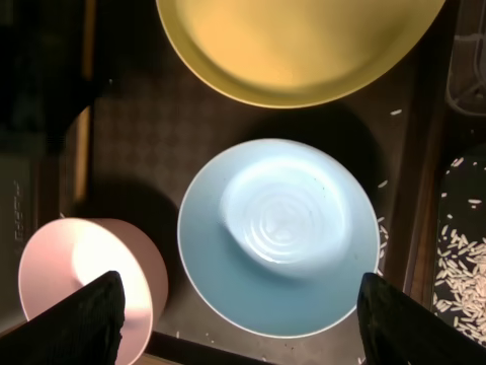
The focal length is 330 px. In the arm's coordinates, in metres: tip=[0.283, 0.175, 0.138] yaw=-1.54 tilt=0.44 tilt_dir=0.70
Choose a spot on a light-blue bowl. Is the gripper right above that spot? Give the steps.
Light-blue bowl: pixel (278, 232)
Where the gripper would land: (295, 213)
Error right in the image ≈ -0.011 m
Error up in the image ≈ -0.015 m
Image right, in the arm's axes = (cos(yaw), sin(yaw)) = (cos(-1.54), sin(-1.54)) = (0.031, -1.000)
Image up, in the arm's axes = (-sin(yaw), cos(yaw)) = (1.000, 0.031)
Move = error right * image right + error up * image up = -0.011 * (0.031, -1.000) + (-0.015) * (1.000, 0.031) = (-0.015, 0.011) m
Goal = tip + move = (0.283, 0.175) + (-0.015, 0.011) = (0.268, 0.186) m
Length of the move = sqrt((-0.015)^2 + 0.011^2) = 0.019 m
Lined up (within 0.02 m)? 0.019 < 0.02, so yes
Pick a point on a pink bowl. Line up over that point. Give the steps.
Pink bowl: pixel (76, 248)
Where the gripper would land: (295, 213)
Error right in the image ≈ -0.189 m
Error up in the image ≈ -0.043 m
Image right, in the arm's axes = (cos(yaw), sin(yaw)) = (cos(-1.54), sin(-1.54)) = (0.031, -1.000)
Image up, in the arm's axes = (-sin(yaw), cos(yaw)) = (1.000, 0.031)
Move = error right * image right + error up * image up = -0.189 * (0.031, -1.000) + (-0.043) * (1.000, 0.031) = (-0.049, 0.188) m
Goal = tip + move = (0.283, 0.175) + (-0.049, 0.188) = (0.234, 0.363) m
Length of the move = sqrt((-0.049)^2 + 0.188^2) = 0.194 m
Lined up before moving (within 0.02 m)? 0.194 >= 0.02, so no
